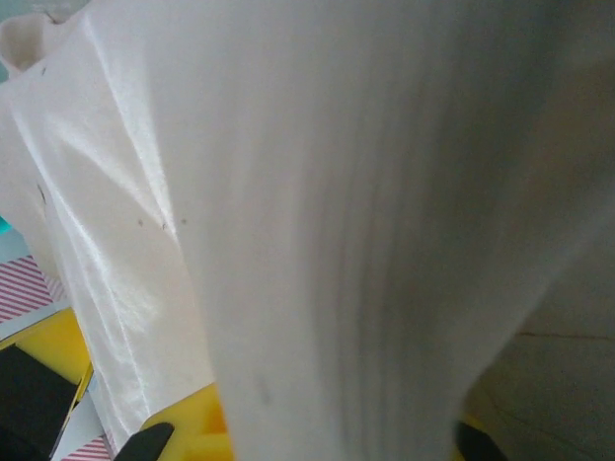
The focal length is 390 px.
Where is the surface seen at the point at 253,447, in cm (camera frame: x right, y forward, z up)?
(-0.8, 5.9, -3.4)

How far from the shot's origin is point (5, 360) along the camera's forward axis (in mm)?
175

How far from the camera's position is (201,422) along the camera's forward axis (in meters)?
0.063

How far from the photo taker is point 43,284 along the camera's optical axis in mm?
612

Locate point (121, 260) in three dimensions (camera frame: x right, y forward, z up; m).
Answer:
(-0.070, 0.145, -0.011)

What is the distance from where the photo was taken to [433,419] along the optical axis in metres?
0.063

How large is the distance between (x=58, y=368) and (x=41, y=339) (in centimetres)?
1.6

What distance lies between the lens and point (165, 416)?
6.5 centimetres

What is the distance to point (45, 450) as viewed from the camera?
18.0 centimetres

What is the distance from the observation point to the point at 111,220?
0.466ft

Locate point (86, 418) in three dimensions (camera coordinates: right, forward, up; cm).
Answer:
(-38.5, 66.0, -32.7)

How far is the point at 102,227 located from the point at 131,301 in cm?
3.0

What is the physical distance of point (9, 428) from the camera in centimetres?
17.5

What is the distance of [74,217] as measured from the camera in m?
0.155
